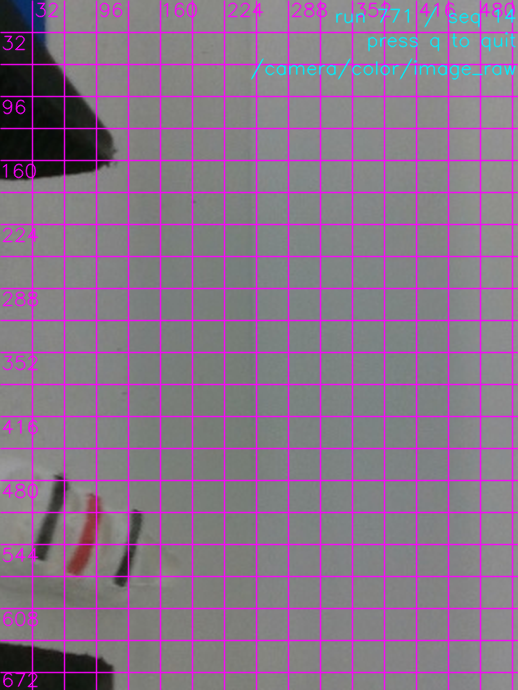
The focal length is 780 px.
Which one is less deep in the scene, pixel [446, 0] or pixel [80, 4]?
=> pixel [80, 4]
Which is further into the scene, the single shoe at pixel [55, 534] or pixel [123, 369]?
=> pixel [123, 369]
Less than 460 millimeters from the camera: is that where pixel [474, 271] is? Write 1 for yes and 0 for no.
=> 0
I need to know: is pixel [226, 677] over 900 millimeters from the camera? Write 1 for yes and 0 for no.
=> 0
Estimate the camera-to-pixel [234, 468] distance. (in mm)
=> 617 millimeters
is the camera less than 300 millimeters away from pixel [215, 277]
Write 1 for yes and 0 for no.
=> 0
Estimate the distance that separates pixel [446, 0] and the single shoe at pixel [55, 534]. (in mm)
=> 503 millimeters
